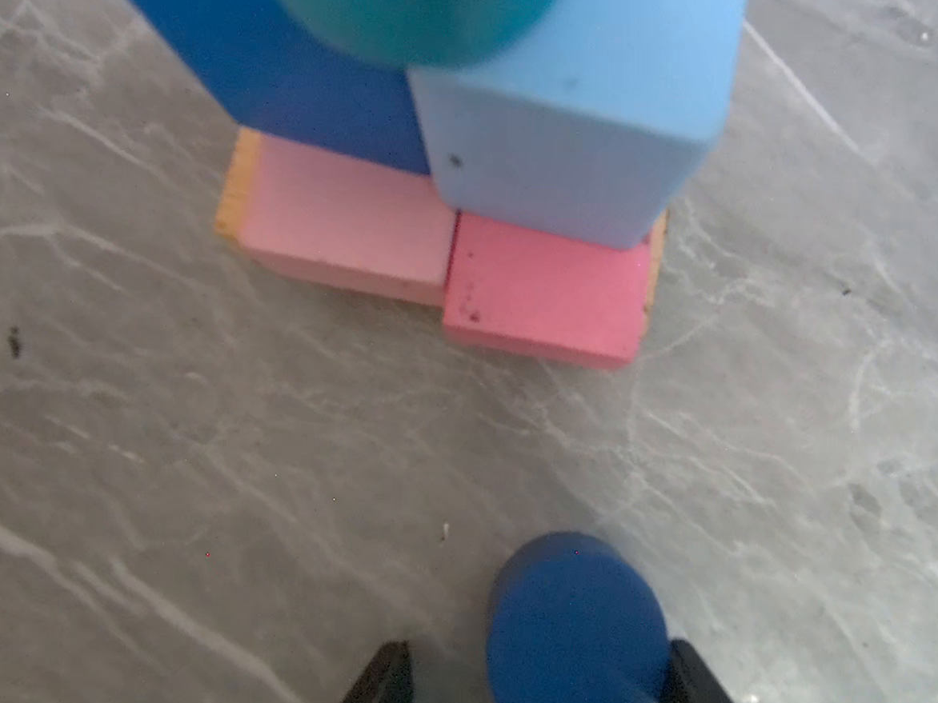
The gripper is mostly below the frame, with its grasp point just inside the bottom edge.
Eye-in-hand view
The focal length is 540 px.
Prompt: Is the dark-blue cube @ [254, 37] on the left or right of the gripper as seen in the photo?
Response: Left

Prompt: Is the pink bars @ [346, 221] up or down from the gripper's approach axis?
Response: Up

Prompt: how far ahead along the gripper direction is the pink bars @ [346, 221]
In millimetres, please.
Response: 15 mm

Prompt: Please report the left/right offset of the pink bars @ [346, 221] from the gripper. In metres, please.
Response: 0.026 m left

